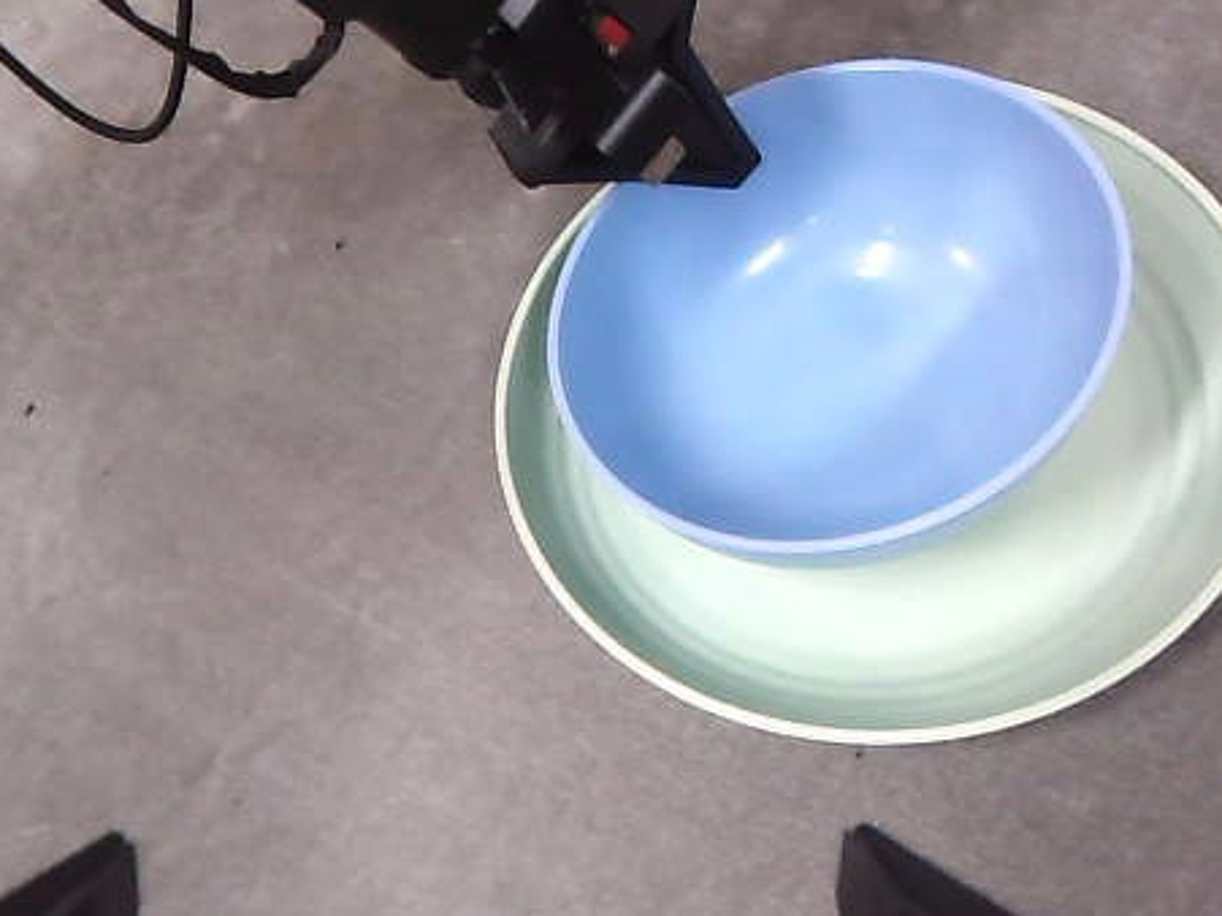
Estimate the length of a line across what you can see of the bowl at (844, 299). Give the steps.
Physical size ≈ 13.6 cm
Opposite edges: (621, 486), (1076, 134)
Size in the image = sqrt((1076 - 621)^2 + (486 - 134)^2) = 575 px
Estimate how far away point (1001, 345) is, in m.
0.326
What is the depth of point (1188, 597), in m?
0.290
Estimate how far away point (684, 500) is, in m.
0.326
